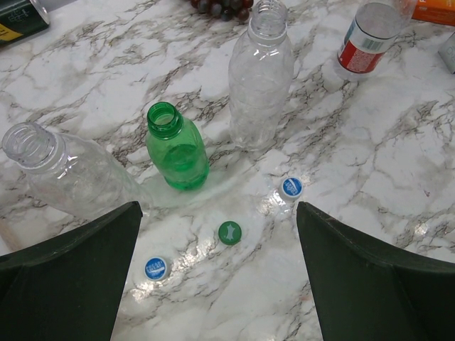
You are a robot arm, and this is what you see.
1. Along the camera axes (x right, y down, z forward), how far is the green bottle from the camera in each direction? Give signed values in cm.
(-5.1, -2.4, 26.5)
